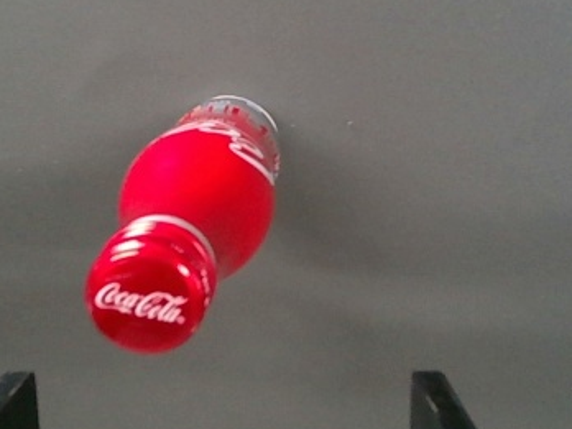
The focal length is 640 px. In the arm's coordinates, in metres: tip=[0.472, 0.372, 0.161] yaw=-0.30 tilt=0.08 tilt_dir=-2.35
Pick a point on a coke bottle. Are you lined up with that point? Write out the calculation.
Coke bottle: at (186, 239)
Where the gripper would land: (251, 202)
Offset right in the image ≈ -0.007 m
Offset up in the image ≈ 0.037 m, after correcting for the viewing angle (in raw pixels, the point is below the landing spot)
Image right, in the arm's axes = (cos(yaw), sin(yaw)) = (cos(-0.30), sin(-0.30)) = (0.955, -0.296)
Image up, in the arm's axes = (-sin(yaw), cos(yaw)) = (0.296, 0.955)
Move = offset right · image right + offset up · image up = -0.007 · (0.955, -0.296) + 0.037 · (0.296, 0.955) = (0.004, 0.037) m
Target = tip + move = (0.472, 0.372) + (0.004, 0.037) = (0.476, 0.409) m
Length of the move = √(0.004² + 0.037²) = 0.037 m
Lined up (within 0.02 m)? 0.037 ≥ 0.02, so no
